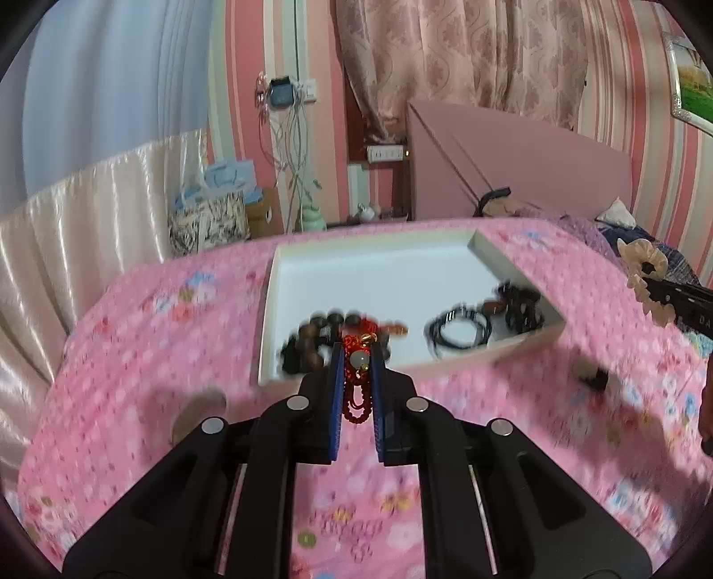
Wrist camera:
Q: What distance is the spot at <231, 277> from the camera at? Report lengths in centimeters. Digits only.
A: 38.9
Q: For this image, determine the depth of the white tray at pixel <379, 267>. Report lengths in centimeters. Digits only.
A: 40.2
Q: Q: distance between the pink box at pixel <513, 165> and the spot at <372, 157>? Report lengths in centimeters. Digits only.
A: 66.4
Q: please estimate depth for the pink box at pixel <513, 165>
Report lengths in centimeters. Digits only.
A: 104.0
